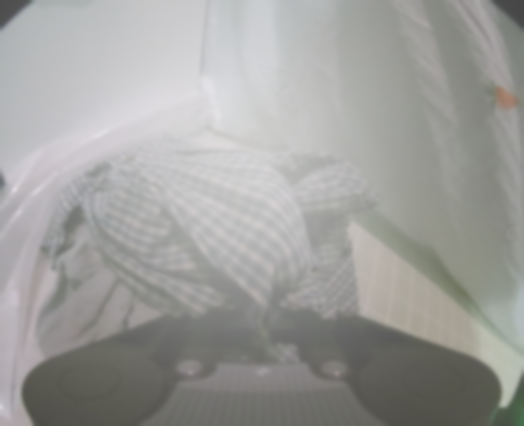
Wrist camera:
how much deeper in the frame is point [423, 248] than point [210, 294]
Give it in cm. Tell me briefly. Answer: Just about 17.4 cm.
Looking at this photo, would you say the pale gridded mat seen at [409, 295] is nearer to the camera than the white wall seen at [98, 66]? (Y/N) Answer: N.
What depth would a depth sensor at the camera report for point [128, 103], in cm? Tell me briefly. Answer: Approximately 30.2 cm.
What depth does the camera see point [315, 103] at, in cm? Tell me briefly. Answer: 30.6 cm, roughly.
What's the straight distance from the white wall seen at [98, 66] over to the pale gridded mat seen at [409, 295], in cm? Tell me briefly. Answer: I'd say 58.2 cm.
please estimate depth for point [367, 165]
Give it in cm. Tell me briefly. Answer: I'd estimate 31.5 cm.
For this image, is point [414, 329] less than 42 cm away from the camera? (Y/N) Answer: Y.
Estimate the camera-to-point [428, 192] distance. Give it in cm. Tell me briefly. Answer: Depth: 27.5 cm.
